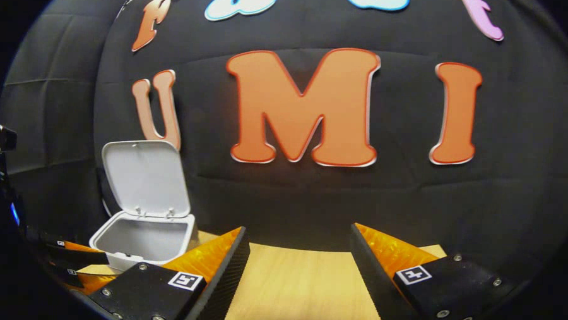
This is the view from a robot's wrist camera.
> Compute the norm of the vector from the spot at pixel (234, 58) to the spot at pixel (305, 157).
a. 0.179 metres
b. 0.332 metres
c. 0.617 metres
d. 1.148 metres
b
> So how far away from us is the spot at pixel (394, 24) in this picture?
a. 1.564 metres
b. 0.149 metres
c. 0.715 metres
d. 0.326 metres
d
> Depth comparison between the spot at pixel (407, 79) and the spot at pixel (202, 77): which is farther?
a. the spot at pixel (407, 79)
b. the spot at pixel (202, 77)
b
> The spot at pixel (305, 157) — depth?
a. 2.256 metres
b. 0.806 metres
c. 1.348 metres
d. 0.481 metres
d
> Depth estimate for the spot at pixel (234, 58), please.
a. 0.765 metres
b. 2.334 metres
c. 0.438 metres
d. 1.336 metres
c
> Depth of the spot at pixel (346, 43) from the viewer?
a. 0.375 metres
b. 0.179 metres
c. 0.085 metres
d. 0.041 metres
a
